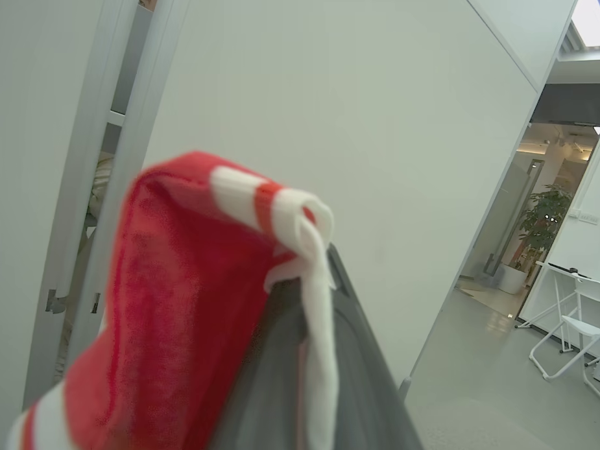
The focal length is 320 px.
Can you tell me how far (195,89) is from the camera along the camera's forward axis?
17.62 inches

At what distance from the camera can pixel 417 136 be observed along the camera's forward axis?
69.2 centimetres

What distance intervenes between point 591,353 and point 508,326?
56.8 centimetres

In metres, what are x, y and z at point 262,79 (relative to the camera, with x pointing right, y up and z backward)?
(-0.056, 0.218, -0.489)

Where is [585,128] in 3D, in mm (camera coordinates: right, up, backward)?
(2452, 838, -2646)

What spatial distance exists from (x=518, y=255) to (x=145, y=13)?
160.96 inches

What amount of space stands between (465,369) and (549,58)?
55.45 inches

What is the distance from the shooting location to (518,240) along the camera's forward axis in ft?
11.44

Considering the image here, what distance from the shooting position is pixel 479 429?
0.61 m

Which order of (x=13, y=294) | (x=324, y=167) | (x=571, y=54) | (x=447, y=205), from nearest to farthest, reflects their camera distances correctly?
(x=13, y=294) < (x=324, y=167) < (x=447, y=205) < (x=571, y=54)

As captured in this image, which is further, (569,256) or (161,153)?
(569,256)

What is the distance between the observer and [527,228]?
3.42 m

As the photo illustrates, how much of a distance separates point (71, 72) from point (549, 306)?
3.30 meters

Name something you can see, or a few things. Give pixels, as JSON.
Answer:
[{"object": "red garment", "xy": [179, 283]}, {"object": "white folding chair", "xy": [585, 334]}]

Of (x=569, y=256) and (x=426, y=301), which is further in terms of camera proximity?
(x=569, y=256)

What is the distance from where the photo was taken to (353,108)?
1.919ft

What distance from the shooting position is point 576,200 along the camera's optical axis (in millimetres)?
2527

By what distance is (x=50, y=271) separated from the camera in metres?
0.43
